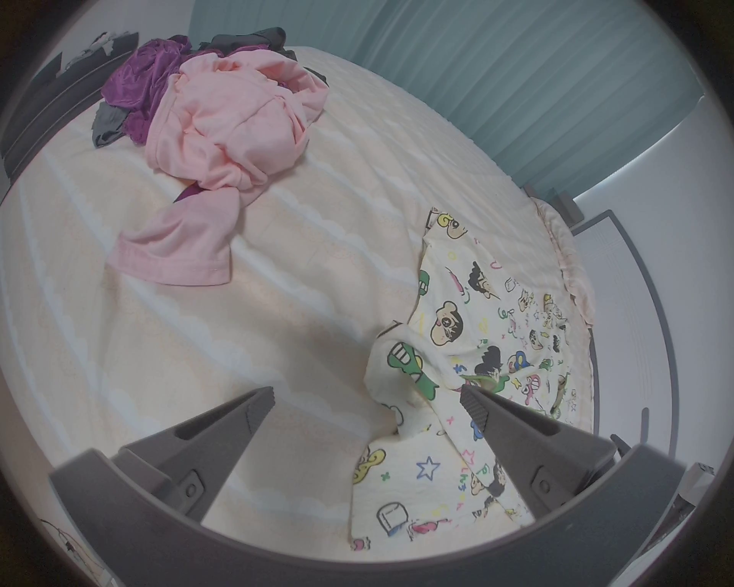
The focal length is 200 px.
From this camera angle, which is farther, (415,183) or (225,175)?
(415,183)

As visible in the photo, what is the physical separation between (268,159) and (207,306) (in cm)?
13.2

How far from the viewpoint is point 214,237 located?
4.53 inches

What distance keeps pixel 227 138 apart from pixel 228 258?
9.9cm

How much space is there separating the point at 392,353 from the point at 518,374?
0.719ft

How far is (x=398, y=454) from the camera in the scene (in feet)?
0.397

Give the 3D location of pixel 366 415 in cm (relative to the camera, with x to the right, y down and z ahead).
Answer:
(0.0, 9.1, 13.2)

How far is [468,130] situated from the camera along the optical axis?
0.948 meters

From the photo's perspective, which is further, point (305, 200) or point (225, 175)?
point (305, 200)

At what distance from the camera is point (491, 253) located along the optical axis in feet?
1.040

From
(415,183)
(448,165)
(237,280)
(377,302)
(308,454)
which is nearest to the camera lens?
(308,454)

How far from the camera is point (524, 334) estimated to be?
26.9 centimetres

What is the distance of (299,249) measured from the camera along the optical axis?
0.535ft

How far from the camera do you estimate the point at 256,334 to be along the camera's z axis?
0.400 ft

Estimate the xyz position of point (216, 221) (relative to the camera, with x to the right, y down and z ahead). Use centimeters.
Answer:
(-10.7, -5.2, 11.6)

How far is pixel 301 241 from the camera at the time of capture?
0.167 meters

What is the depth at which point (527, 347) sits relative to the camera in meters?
0.257

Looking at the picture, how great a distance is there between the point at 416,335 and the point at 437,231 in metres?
0.148

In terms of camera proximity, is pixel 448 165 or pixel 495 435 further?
pixel 448 165

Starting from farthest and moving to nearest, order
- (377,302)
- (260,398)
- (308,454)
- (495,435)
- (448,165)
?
1. (448,165)
2. (377,302)
3. (308,454)
4. (260,398)
5. (495,435)

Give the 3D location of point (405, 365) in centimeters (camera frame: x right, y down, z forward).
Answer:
(2.9, 5.3, 13.8)

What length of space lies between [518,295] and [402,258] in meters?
0.233

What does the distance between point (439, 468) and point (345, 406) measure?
10.2 cm
